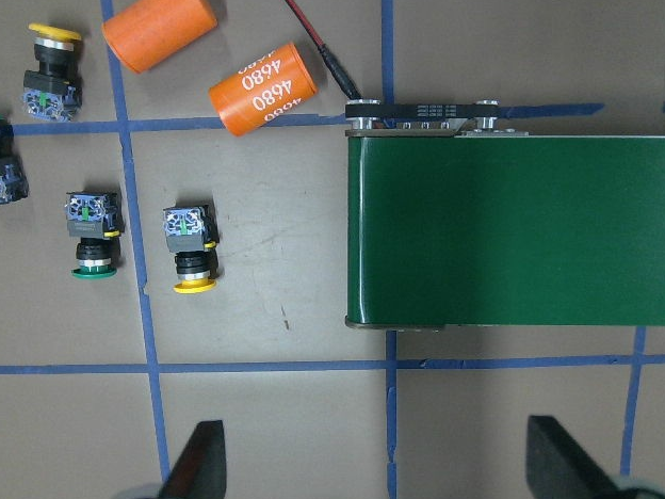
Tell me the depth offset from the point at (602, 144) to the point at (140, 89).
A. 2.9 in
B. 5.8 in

A

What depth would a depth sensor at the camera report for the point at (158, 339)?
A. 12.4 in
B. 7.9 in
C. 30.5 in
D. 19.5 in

D

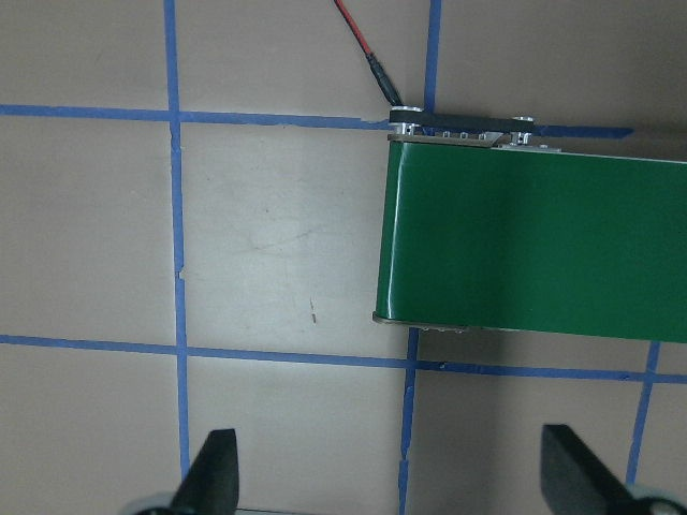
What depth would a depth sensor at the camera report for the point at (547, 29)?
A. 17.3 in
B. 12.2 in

A

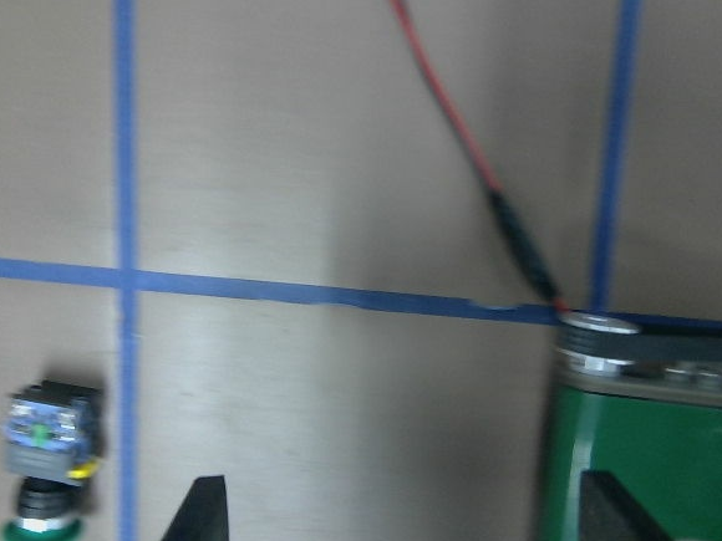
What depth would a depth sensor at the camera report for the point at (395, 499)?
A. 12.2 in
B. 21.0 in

A

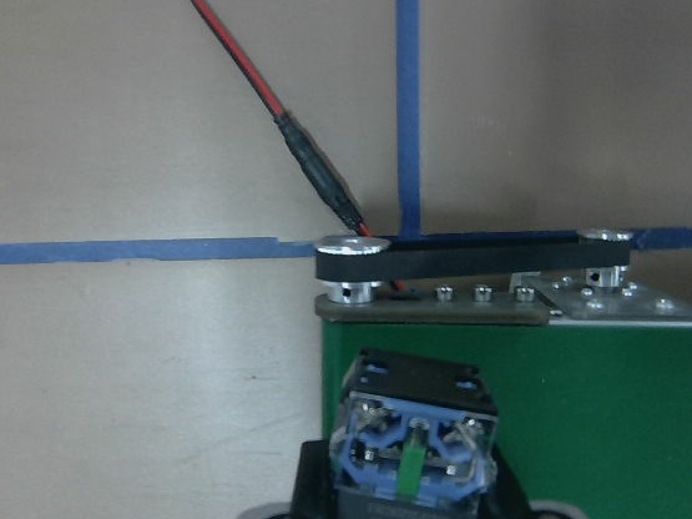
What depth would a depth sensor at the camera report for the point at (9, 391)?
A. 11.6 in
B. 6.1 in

A

